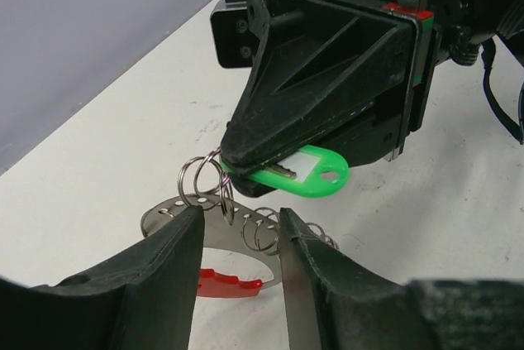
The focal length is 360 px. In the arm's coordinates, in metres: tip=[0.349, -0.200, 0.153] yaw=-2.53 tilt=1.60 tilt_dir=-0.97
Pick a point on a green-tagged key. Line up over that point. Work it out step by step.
Green-tagged key: at (312, 175)
Where the gripper would land: (291, 325)
Offset right in the picture ~ 0.032 m
Offset up in the picture ~ -0.010 m (as if seen from straight overhead; perspective puts the point's pixel above the landing spot)
Picture right, in the arm's axes = (cos(yaw), sin(yaw)) = (cos(-2.53), sin(-2.53)) = (-0.819, -0.574)
Picture up, in the arm's axes = (-sin(yaw), cos(yaw)) = (0.574, -0.819)
Move = offset right * picture right + offset up * picture up = 0.032 * (-0.819, -0.574) + (-0.010) * (0.574, -0.819) = (-0.032, -0.010) m
Target = tip + move = (0.349, -0.200) + (-0.032, -0.010) = (0.317, -0.210) m
Distance to move = sqrt((-0.032)**2 + (-0.010)**2) = 0.034 m
Already lined up (within 0.02 m)? 0.034 >= 0.02, so no
